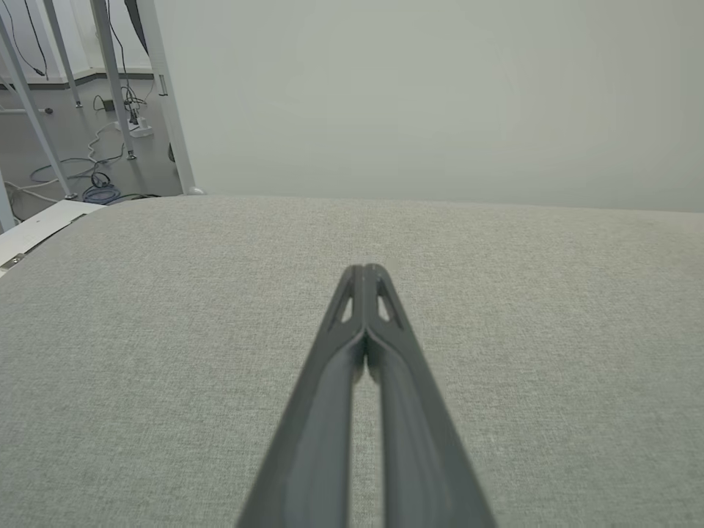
### What depth does the camera see the point at <244, 92> at?
A) 23.6 inches
B) 8.1 inches
C) 40.2 inches
D) 13.9 inches
A) 23.6 inches

### Which one is less deep in the scene, the point at <622, 477> or the point at <150, 279>?
A) the point at <150, 279>
B) the point at <622, 477>
B) the point at <622, 477>

### Length of the straight line joining the point at <622, 477> and the point at <150, 279>?
A) 77.8 inches
B) 44.4 inches
C) 25.4 inches
D) 14.5 inches
D) 14.5 inches

### Which lies at a shorter distance from the camera: the point at <375, 493> or the point at <537, 271>?
A) the point at <375, 493>
B) the point at <537, 271>
A) the point at <375, 493>

### Can you tell how far the point at <12, 477> is from the camera?
A) 12.0 inches
B) 7.4 inches
C) 19.3 inches
B) 7.4 inches

### How far does the point at <502, 388> lie from the point of view of this shot?
A) 5.2 inches
B) 9.3 inches
B) 9.3 inches

### Now find how far the point at <12, 477> is from the point at <502, 388>.
A) 5.4 inches
B) 11.5 inches
C) 24.7 inches
D) 53.1 inches
B) 11.5 inches

